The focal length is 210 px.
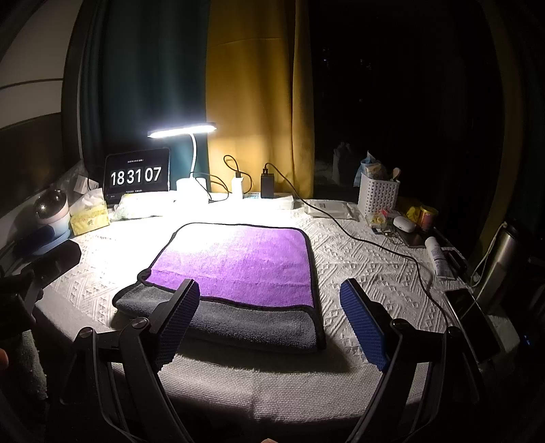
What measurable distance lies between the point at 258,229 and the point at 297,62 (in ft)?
1.434

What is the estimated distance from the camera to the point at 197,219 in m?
0.523

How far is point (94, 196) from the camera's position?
0.426m

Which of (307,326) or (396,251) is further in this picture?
(396,251)

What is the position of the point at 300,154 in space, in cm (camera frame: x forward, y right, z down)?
(58.4, 8.9, -20.1)

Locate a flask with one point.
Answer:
(501, 262)

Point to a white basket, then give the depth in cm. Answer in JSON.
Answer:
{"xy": [378, 194], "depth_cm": 52.3}

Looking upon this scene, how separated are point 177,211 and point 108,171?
320mm

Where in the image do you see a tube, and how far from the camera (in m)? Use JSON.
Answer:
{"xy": [438, 256], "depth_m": 0.339}

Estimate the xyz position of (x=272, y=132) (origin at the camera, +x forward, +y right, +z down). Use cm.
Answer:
(56.2, 0.7, -25.8)

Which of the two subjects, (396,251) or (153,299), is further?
(396,251)

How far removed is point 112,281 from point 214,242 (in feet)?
0.749

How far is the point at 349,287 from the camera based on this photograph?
0.103m

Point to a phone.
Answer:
(473, 320)

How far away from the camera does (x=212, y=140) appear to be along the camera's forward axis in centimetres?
59.7

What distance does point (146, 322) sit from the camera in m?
0.068

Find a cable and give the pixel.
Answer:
(376, 244)

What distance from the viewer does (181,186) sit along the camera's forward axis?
58.4 centimetres

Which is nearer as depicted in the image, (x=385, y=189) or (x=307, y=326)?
(x=307, y=326)

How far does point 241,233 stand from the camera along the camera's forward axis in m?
0.467

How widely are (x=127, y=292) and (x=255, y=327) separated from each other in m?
0.202

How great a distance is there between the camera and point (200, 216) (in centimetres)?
53.7
